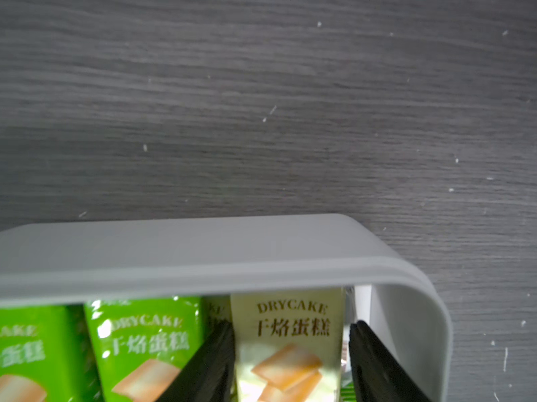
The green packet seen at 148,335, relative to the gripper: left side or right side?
Hmm, left.
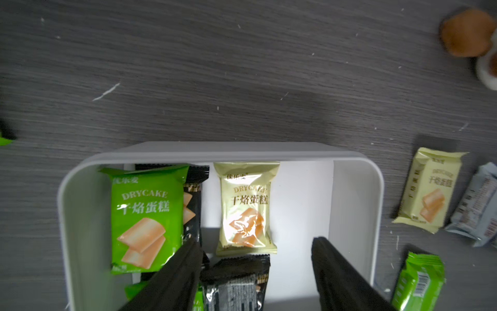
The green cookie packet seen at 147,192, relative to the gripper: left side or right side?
Hmm, left.
